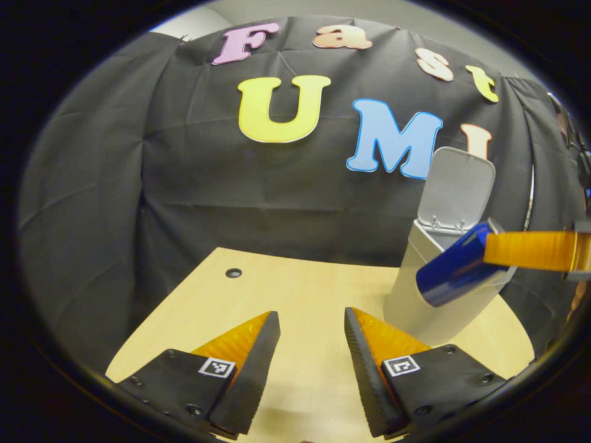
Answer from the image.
distance camera the wooden desktop at (x=281, y=295)
In centimetres, please.
Answer:
It's 59.0 centimetres away.
Estimate the camera's range to pixel (x=269, y=277). In centimetres, please.
Answer:
I'd say 67.9 centimetres.
distance from pixel (x=333, y=312) to the wooden desktop at (x=281, y=295), in centimetres?
Answer:
Roughly 17.7 centimetres.
Estimate how far from the lens pixel (x=367, y=257) is. In centimetres, please.
Answer:
Looks like 80.2 centimetres.
Please compare pixel (x=333, y=312) and pixel (x=283, y=331) and say which is nearer to the camera.
Answer:
Pixel (x=283, y=331) is nearer.
which of pixel (x=289, y=188) and pixel (x=165, y=325) does the camera see from farther away
Answer:
Pixel (x=289, y=188) is deeper.
Could you estimate how far pixel (x=202, y=275) is from the camera, in centimetres?
Answer:
It's about 65.0 centimetres away.
Please give distance of pixel (x=269, y=277) from pixel (x=283, y=331). In centimetres, please.
Answer:
Just about 25.8 centimetres.
